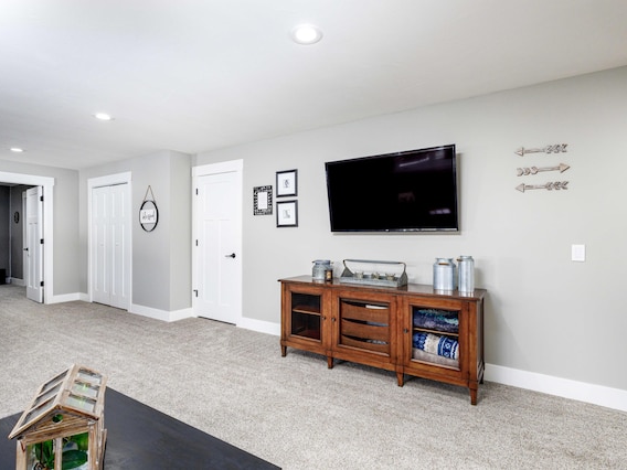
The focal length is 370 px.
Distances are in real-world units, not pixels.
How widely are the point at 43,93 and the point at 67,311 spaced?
3777 millimetres

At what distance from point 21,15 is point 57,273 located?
5535 mm

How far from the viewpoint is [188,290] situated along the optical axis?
5.22 metres

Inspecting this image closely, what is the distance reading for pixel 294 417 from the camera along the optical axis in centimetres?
240

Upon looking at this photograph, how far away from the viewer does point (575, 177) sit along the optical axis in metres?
2.72

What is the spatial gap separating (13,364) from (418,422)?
3.50 metres

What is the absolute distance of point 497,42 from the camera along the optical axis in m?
2.21

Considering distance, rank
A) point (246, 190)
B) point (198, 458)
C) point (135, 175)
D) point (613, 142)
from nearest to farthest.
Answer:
1. point (198, 458)
2. point (613, 142)
3. point (246, 190)
4. point (135, 175)

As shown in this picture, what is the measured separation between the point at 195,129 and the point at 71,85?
1328mm

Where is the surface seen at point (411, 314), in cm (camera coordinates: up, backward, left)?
(-62, -285, -75)

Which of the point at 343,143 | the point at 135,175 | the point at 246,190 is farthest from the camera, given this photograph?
the point at 135,175

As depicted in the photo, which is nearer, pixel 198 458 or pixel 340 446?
pixel 198 458

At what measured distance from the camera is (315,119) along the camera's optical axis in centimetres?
367

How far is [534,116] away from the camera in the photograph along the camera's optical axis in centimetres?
286

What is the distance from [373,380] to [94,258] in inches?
213

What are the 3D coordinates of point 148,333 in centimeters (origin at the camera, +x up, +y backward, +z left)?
(-117, -434, 195)

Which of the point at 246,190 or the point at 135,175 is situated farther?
the point at 135,175

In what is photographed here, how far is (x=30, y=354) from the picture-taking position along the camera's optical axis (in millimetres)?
3572

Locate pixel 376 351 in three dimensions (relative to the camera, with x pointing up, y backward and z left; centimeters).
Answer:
(-96, -303, -52)

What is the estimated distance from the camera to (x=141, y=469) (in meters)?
1.07

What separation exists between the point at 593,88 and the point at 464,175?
40.4 inches

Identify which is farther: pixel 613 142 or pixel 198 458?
pixel 613 142

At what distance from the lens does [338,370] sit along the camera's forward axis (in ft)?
10.6
